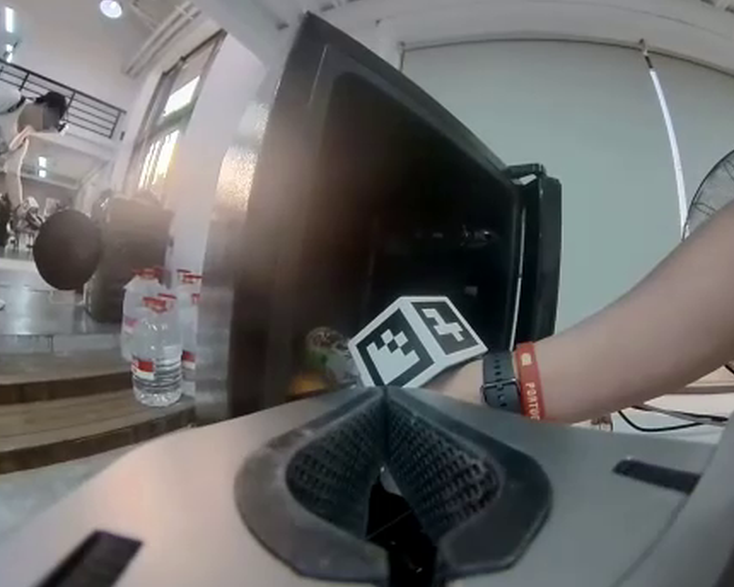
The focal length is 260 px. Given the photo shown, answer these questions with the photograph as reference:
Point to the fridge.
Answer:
(349,224)

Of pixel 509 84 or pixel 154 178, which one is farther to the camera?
pixel 154 178

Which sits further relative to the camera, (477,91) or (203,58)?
(203,58)

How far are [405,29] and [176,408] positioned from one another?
9.717ft

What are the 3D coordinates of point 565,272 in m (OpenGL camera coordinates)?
(1.085, 0.092, -1.191)

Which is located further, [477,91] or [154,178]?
[154,178]

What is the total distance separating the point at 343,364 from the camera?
1.282 ft

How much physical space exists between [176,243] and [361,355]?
2989 mm

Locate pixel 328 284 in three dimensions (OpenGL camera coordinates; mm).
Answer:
(-77, 18, -516)

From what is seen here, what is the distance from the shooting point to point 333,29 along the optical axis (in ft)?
0.452

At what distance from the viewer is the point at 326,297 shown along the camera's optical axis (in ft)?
1.693

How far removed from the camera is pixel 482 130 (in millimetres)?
1350

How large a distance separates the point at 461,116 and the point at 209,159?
236.3 cm

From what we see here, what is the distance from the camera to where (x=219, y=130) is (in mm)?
2145

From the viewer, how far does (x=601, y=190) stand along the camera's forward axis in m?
1.062

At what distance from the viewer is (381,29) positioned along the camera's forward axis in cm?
140.3

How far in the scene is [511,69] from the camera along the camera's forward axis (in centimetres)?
122.9

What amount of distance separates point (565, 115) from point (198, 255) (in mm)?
3072
